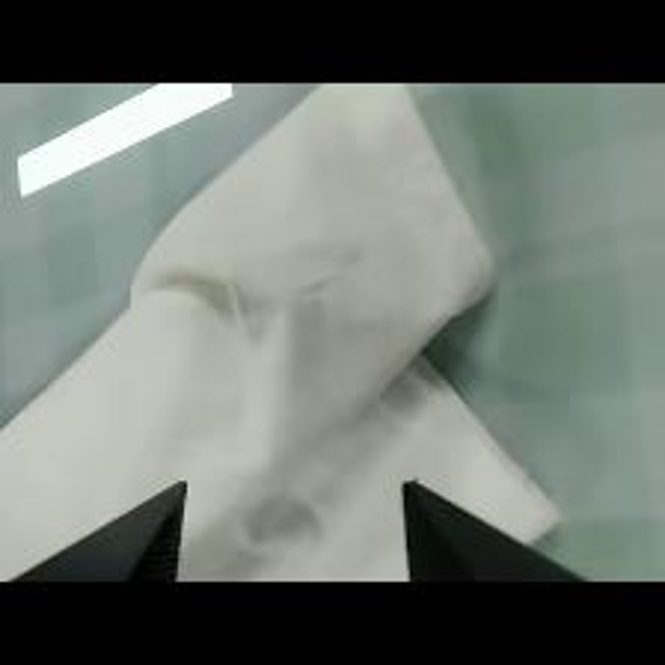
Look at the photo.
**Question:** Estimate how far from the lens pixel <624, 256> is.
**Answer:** 21.2 cm

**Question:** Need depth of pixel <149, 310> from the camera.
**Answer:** 29.7 cm

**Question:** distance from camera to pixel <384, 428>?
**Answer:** 25.1 cm

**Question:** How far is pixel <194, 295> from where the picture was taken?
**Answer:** 28.4 cm

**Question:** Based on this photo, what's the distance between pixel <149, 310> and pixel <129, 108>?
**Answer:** 11.2 cm

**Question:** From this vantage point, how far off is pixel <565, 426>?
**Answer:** 21.7 cm

